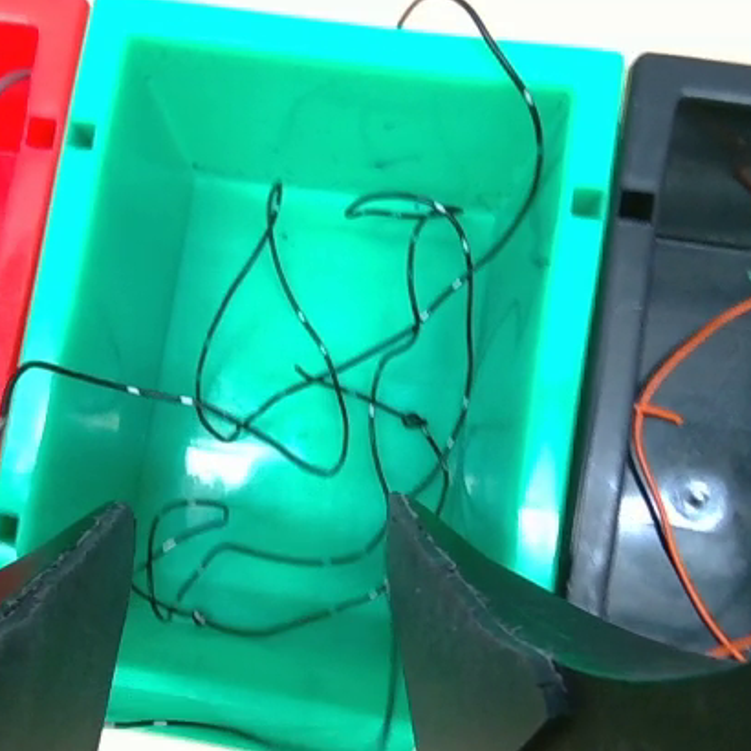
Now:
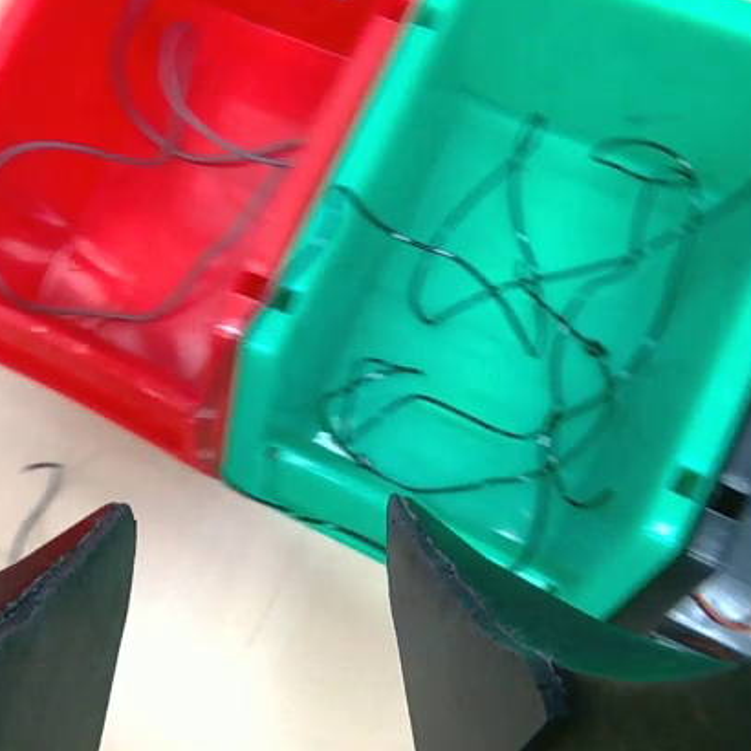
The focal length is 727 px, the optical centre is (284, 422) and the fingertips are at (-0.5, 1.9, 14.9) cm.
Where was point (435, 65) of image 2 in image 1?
[110, 180]
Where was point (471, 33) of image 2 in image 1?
[162, 121]
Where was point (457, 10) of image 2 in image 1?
[121, 112]
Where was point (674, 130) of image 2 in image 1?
[423, 171]
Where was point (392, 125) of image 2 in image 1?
[83, 272]
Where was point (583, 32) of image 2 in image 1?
[285, 96]
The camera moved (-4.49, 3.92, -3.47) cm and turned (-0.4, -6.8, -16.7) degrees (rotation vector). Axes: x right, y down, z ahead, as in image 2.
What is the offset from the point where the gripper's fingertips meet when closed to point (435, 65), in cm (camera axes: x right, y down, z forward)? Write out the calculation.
Match in image 1: (110, 180)
Lens distortion: small
With the camera's turn undone = (110, 180) rotated by (0.4, 6.8, 16.7) degrees = (274, 151)
Disparity in x = 274 - 435 = -161 px
Pixels from centre = 274 - 284 = -10 px
Depth = (focal length × move right - pixels from centre × move ahead) / disparity = (727 × (-4.49) - (-10) × (-3.47)) / (-161) = (-3264.23 - 34.7) / (-161) = -3298.93 / (-161) = 20.5 cm
Right of the camera = (x - centre x) × depth / focal length = (435 - 284) × 20.5 / 727 = 4.3 cm
Down from the camera = (y - centre y) × depth / focal length = (65 - 422) × 20.5 / 727 = -10.1 cm
Offset = (right, down, depth) - fingertips = (4.3, -10.1, 20.5) - (-0.5, 1.9, 14.9) = (4.8, -12.0, 5.6) cm
Would closing now pinch that exact spot? no
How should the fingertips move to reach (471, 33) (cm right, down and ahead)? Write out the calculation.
Match in image 1: (162, 121)
Lens distortion: small
With the camera's turn undone = (162, 121) rotated by (0.4, 6.8, 16.7) degrees = (340, 107)
Disparity in x = 340 - 471 = -131 px
Pixels from centre = 340 - 284 = 56 px
Depth = (focal length × move right - pixels from centre × move ahead) / disparity = (727 × (-4.49) - 56 × (-3.47)) / (-131) = (-3264.23 - (-194.32)) / (-131) = -3069.91 / (-131) = 23.4 cm
Right of the camera ≈ 6.1 cm
Down from the camera ≈ -12.7 cm
Offset = (right, down, depth) - fingertips = (6.1, -12.7, 23.4) - (-0.5, 1.9, 14.9) = (6.6, -14.6, 8.5) cm
Would closing now pinch that exact spot? no
